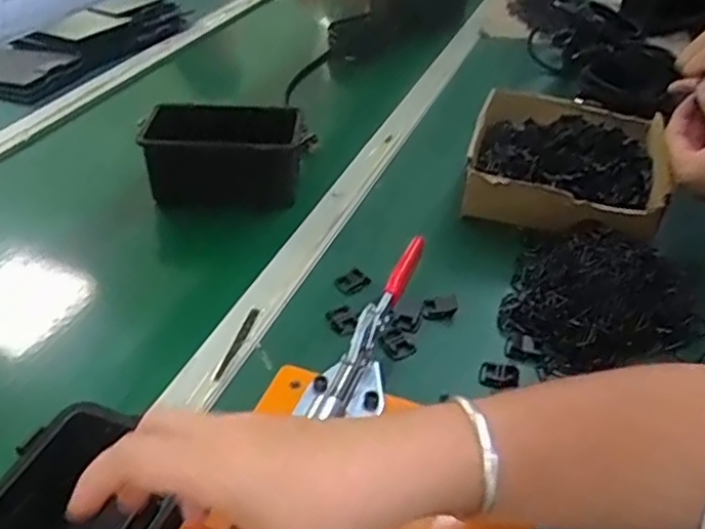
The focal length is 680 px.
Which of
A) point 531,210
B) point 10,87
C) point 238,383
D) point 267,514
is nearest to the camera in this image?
point 267,514

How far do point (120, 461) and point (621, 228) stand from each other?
55.4cm

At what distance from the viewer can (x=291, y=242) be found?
26.77 inches

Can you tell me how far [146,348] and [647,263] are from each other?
4.611 feet

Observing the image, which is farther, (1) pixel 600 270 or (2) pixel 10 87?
(2) pixel 10 87

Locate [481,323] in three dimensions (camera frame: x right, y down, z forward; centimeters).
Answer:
(11.5, 5.3, 61.0)

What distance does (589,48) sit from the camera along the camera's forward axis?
101.8 cm

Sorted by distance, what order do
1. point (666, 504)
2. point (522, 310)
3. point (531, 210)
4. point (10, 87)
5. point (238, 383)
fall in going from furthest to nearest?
point (10, 87)
point (531, 210)
point (522, 310)
point (238, 383)
point (666, 504)

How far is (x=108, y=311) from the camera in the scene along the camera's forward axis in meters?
1.750

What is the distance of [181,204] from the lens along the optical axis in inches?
30.49

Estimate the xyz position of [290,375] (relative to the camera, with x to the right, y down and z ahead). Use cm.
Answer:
(-4.1, 7.4, 45.3)

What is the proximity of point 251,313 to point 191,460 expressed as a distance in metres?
0.339

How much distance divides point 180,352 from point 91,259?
317 mm

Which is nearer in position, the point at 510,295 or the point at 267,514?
the point at 267,514

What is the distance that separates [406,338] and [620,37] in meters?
0.704

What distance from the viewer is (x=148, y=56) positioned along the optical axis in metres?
1.026

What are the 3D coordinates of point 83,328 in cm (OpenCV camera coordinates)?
(-69.7, 16.6, 176.3)

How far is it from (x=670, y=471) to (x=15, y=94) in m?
0.887

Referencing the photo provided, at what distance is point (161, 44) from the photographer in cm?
104.3

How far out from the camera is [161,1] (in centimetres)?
111.7

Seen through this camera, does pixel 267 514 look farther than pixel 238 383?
No

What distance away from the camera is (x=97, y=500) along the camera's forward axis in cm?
29.5

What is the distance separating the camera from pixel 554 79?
1034 mm
